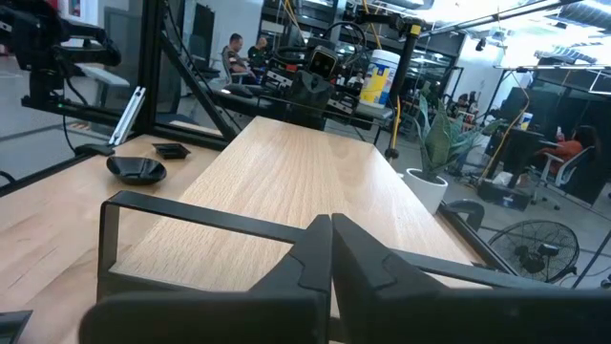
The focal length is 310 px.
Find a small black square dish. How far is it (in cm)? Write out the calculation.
Location: (173, 151)
Edges: (157, 151), (189, 151)
Size in the image = 189 − 157 = 32 px
Real size ≈ 6.3 cm
Depth = focal length × real size ÷ size in the image = 310 × 6.3 ÷ 32 = 61.0 cm
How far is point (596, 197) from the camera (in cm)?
400.8
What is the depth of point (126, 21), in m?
1.738
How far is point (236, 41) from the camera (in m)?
4.498
